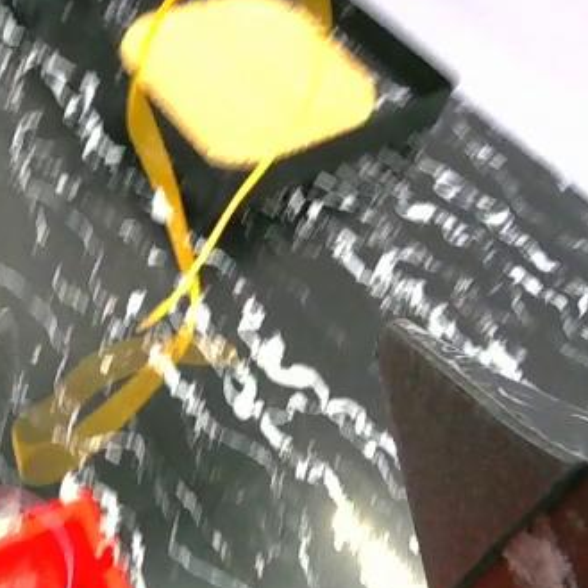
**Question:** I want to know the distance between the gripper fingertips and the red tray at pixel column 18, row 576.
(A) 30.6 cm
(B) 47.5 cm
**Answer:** A

